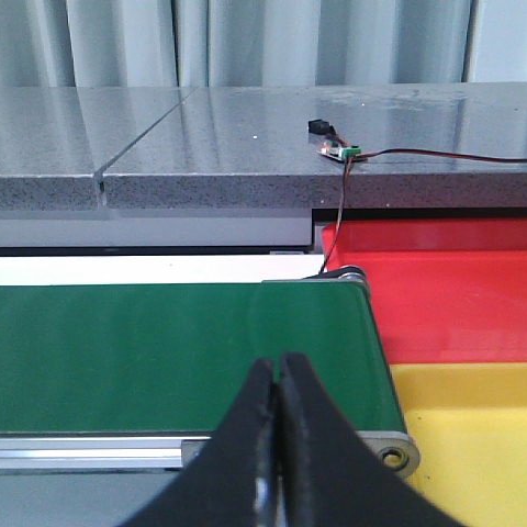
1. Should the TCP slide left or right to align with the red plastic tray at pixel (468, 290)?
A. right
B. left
A. right
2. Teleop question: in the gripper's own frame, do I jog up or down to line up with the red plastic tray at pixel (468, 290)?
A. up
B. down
B. down
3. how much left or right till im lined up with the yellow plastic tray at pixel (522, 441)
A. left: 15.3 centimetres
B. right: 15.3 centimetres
B. right: 15.3 centimetres
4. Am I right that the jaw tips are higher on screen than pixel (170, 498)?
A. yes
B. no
A. yes
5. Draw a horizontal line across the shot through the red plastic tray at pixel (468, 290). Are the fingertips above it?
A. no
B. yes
A. no
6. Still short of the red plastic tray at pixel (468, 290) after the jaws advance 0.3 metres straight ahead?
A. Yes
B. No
A. Yes
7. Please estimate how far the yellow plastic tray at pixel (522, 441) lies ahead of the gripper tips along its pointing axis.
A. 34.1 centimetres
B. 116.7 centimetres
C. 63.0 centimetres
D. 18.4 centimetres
D. 18.4 centimetres
